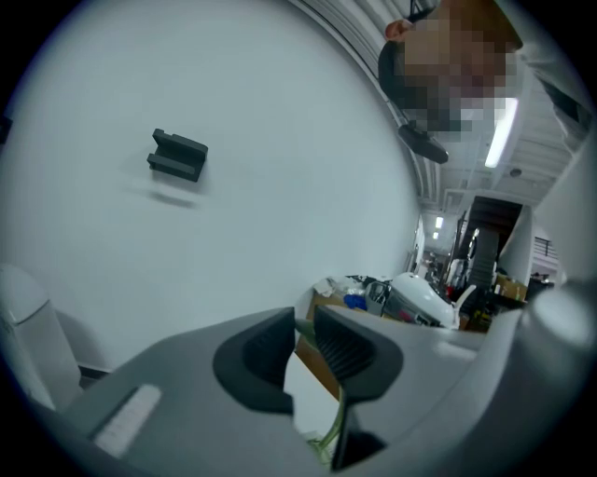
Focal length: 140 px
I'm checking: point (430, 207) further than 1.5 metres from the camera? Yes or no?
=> yes
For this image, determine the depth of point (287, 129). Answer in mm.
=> around 547 millimetres
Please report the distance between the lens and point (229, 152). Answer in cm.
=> around 43.5 centimetres
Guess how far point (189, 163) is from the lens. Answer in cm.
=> around 35.4 centimetres
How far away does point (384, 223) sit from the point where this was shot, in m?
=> around 1.399 metres
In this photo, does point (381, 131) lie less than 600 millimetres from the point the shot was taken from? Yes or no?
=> no
